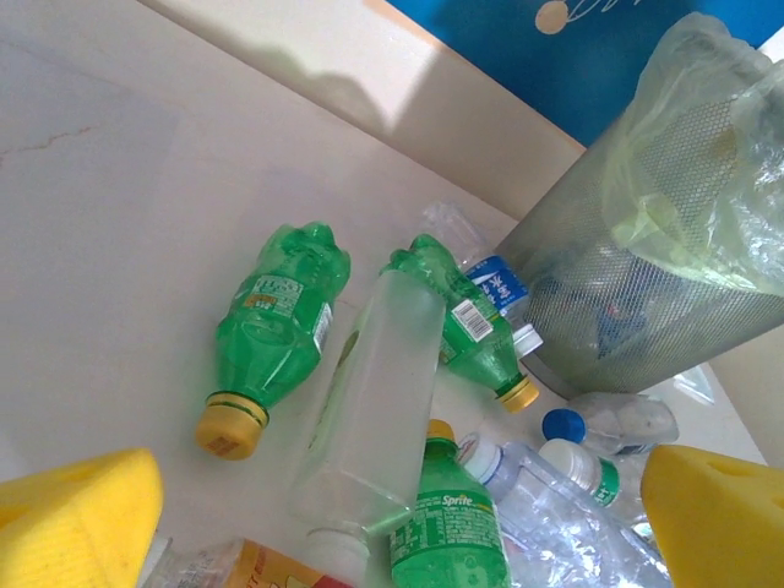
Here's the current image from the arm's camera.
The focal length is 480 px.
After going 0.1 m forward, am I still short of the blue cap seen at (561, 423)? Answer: Yes
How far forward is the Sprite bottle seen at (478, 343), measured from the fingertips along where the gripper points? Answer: The Sprite bottle seen at (478, 343): 24.2 cm.
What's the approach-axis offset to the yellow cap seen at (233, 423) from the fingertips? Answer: The yellow cap seen at (233, 423) is 10.6 cm ahead.
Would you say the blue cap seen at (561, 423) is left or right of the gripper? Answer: Looks like right.
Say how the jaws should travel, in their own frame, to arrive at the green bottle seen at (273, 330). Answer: In the end effector's frame, the offset from the fingertips to the green bottle seen at (273, 330) is 6.5 cm left, 5.5 cm down and 14.9 cm forward.
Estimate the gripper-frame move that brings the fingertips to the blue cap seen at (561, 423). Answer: In the end effector's frame, the offset from the fingertips to the blue cap seen at (561, 423) is 13.2 cm right, 18.9 cm down and 23.4 cm forward.
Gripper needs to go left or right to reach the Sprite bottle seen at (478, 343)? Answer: Right, as far as I can tell.
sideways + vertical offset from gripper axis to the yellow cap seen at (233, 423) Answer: In the tool frame, pointing the fingers straight at the yellow cap seen at (233, 423) calls for a shift of 7.7 cm left and 7.9 cm down.
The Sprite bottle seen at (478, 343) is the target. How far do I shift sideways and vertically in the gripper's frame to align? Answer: To center the Sprite bottle seen at (478, 343) on the tool axis, the gripper moves 6.1 cm right and 12.0 cm down.
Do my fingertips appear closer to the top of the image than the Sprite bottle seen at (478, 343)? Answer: No.
